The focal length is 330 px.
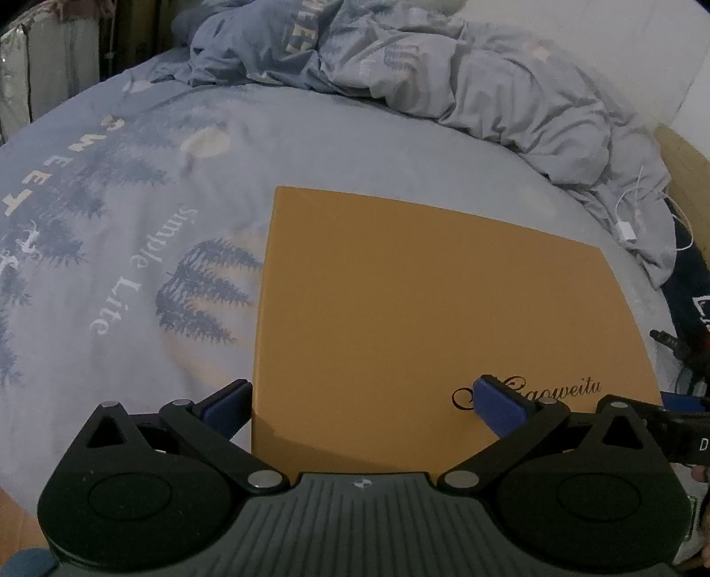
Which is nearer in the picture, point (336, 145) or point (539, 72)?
point (336, 145)

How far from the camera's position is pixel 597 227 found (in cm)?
63.1

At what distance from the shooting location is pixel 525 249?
21.2 centimetres

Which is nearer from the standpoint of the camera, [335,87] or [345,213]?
[345,213]

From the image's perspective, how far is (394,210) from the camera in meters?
0.196

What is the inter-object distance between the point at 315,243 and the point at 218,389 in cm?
13.3

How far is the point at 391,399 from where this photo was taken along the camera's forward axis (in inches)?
5.20

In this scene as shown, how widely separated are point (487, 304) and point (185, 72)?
82.7 centimetres

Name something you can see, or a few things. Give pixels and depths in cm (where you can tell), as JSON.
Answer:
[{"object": "bed", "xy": [111, 221], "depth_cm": 27.4}, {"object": "script logo", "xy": [532, 392]}, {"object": "tan box lid", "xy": [425, 310], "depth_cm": 16.0}]

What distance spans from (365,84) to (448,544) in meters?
0.727

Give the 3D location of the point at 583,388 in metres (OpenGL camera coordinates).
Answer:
(0.132, -0.051, -0.162)

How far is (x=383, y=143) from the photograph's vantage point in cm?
52.6

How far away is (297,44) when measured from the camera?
578mm

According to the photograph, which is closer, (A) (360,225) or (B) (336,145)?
(A) (360,225)

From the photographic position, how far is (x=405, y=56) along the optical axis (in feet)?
1.877

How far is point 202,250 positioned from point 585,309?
33.0 centimetres

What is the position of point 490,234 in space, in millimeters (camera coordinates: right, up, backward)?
(85, 47, -209)

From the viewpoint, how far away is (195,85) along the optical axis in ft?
1.744
